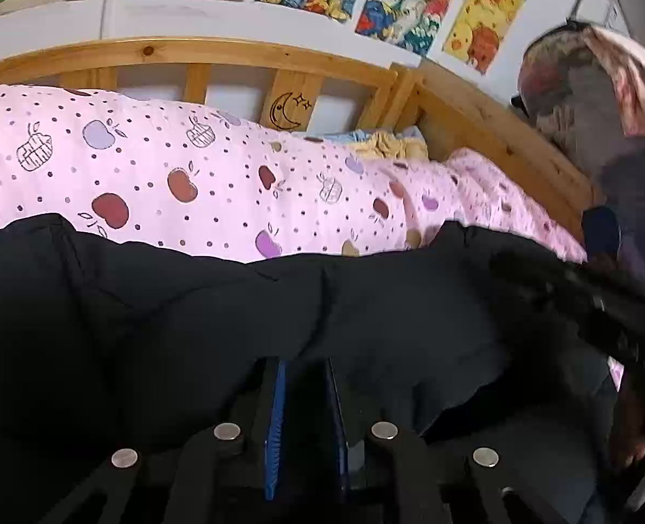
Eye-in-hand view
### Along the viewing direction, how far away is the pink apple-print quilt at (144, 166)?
16.3 centimetres

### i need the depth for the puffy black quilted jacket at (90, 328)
9.6 centimetres

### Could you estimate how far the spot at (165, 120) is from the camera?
18.3 centimetres

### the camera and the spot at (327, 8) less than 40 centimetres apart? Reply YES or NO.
NO

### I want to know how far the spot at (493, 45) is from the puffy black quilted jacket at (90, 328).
127.7 centimetres

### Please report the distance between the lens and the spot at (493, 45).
85.4 centimetres

